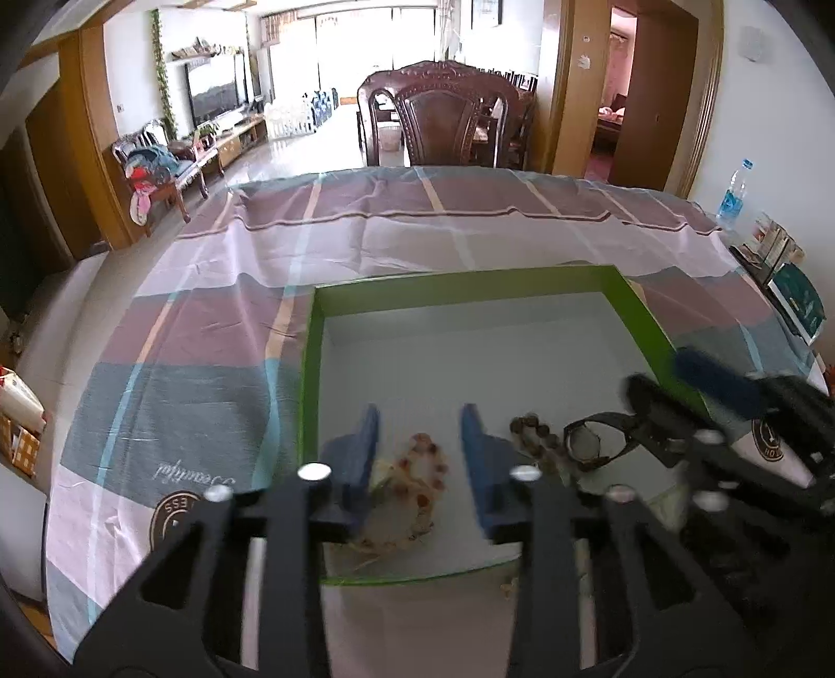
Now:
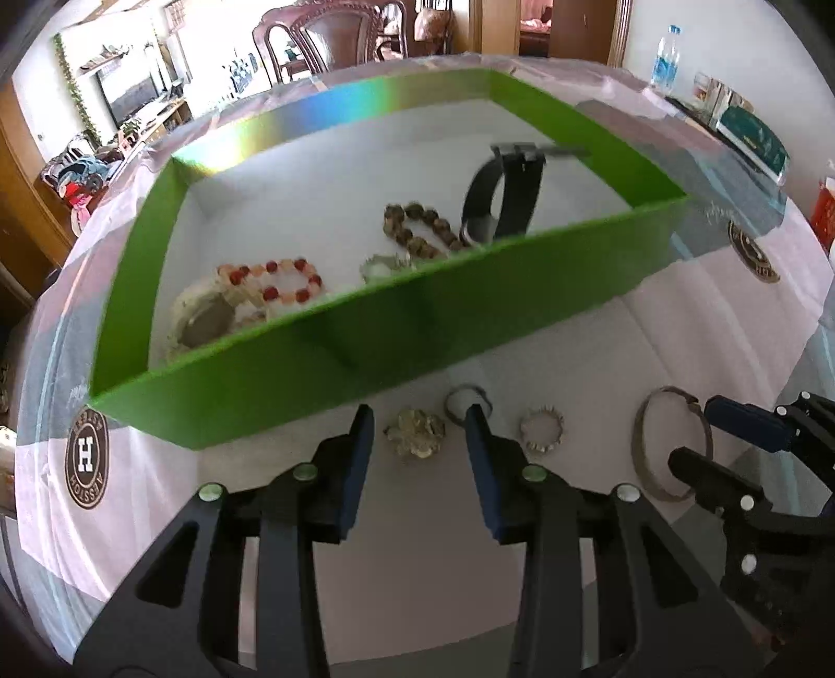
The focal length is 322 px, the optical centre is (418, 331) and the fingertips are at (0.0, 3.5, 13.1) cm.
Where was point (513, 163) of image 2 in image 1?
[629, 427]
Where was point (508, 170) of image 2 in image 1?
[624, 431]
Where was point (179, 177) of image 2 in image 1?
[320, 311]
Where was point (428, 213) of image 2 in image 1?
[542, 426]
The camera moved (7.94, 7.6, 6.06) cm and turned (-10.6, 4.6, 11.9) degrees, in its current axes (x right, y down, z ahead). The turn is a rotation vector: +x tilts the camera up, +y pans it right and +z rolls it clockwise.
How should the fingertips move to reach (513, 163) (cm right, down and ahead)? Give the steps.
Same point in image 1: (629, 427)
Lens distortion: too large to triangulate
Depth ≈ 11.4 cm
Right of the camera ≈ 3.9 cm
Down from the camera ≈ -6.8 cm
From the fingertips = (right, down, depth) − fingertips = (3.9, -6.8, 11.4) − (0.0, 3.5, 13.1) = (3.9, -10.3, -1.7) cm
Would the fingertips close on that exact spot? no
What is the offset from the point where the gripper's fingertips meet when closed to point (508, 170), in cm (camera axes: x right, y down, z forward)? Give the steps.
Same point in image 1: (624, 431)
Lens distortion: too large to triangulate
Depth ≈ 11.7 cm
Right of the camera ≈ 3.7 cm
Down from the camera ≈ -6.6 cm
From the fingertips = (right, down, depth) − fingertips = (3.7, -6.6, 11.7) − (0.0, 3.5, 13.1) = (3.7, -10.1, -1.4) cm
Would the fingertips close on that exact spot? no
